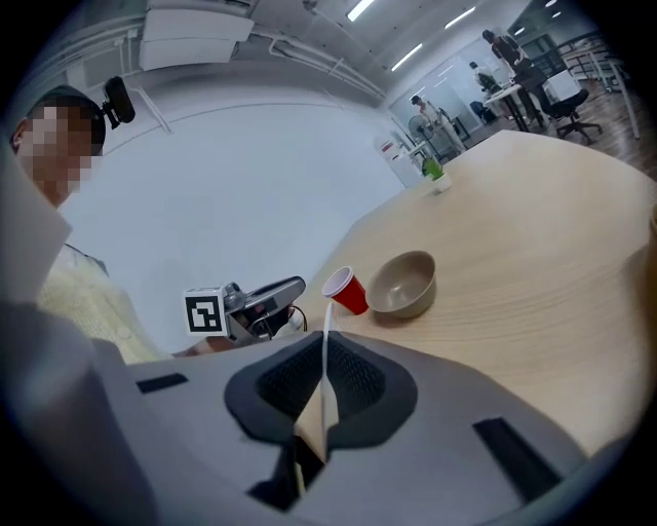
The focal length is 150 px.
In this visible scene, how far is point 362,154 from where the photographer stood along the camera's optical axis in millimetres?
1736

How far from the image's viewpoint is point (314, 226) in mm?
948

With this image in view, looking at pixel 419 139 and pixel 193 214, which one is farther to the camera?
pixel 419 139

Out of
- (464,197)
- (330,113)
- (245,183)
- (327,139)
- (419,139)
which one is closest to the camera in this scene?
(464,197)

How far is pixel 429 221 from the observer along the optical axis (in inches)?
13.93

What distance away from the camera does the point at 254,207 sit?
77.2 centimetres

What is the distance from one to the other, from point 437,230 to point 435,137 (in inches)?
207.66

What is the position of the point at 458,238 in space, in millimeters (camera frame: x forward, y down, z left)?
(236, -33, -240)

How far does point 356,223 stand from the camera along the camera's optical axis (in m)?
1.007

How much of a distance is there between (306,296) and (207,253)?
1.572 feet

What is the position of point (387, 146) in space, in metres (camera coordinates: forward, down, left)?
(2.020, -1.710, -0.918)

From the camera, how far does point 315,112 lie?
1529 millimetres

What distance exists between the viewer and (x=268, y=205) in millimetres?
820

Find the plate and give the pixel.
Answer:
[326, 330]

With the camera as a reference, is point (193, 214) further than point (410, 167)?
No

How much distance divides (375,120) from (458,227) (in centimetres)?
433.9

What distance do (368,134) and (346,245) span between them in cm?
253.9

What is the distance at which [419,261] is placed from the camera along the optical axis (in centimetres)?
22.8
